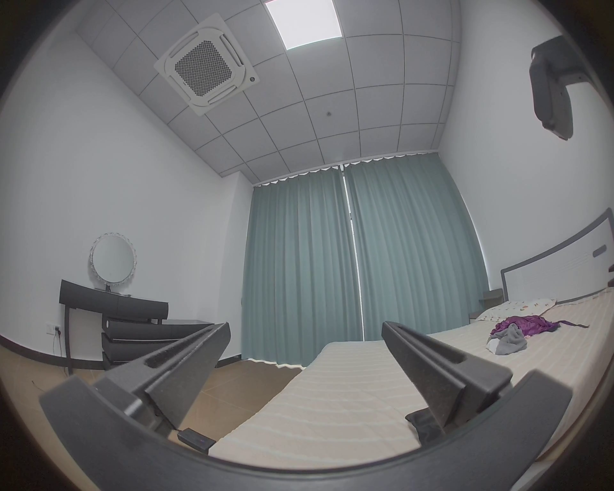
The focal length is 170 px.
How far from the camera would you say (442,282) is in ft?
5.109

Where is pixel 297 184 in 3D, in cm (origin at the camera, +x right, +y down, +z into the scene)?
(-14.8, -103.6, 266.1)

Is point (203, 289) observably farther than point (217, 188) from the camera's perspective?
No

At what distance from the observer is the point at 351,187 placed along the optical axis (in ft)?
7.607

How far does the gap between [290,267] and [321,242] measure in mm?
530

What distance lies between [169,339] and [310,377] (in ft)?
4.611

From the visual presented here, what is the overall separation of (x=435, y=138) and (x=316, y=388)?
10.622 ft

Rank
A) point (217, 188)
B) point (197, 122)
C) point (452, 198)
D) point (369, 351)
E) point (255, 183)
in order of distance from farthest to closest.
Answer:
point (255, 183) → point (217, 188) → point (452, 198) → point (197, 122) → point (369, 351)

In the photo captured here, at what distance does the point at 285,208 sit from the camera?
8.421 feet

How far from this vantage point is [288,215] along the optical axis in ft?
8.208

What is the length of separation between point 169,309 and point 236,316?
2.889 ft

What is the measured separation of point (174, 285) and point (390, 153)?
140.79 inches

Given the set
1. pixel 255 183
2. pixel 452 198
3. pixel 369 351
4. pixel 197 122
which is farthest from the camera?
pixel 255 183

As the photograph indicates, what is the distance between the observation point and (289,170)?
2.675 m

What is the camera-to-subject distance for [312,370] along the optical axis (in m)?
0.782

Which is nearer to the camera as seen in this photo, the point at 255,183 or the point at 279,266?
the point at 279,266

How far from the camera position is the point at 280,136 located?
6.574 ft

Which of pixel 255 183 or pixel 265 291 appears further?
pixel 255 183

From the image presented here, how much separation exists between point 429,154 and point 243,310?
3.812m

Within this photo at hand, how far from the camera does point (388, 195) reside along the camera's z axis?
2108 millimetres

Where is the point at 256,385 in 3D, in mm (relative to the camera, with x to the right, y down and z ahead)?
(-469, 1308, 1241)

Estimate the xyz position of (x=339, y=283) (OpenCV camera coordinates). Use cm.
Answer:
(39.5, 44.2, 194.2)

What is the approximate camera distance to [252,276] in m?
2.335
